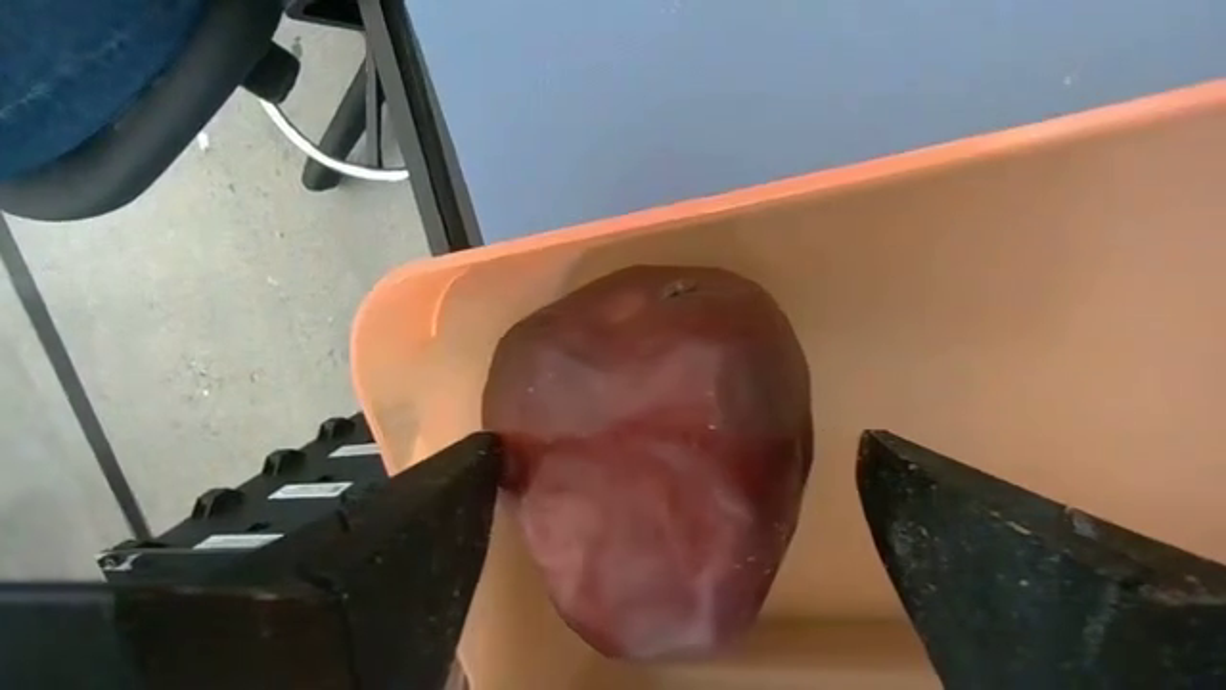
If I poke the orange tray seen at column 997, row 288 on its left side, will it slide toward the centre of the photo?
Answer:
no
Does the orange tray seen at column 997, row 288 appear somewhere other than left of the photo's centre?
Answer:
yes
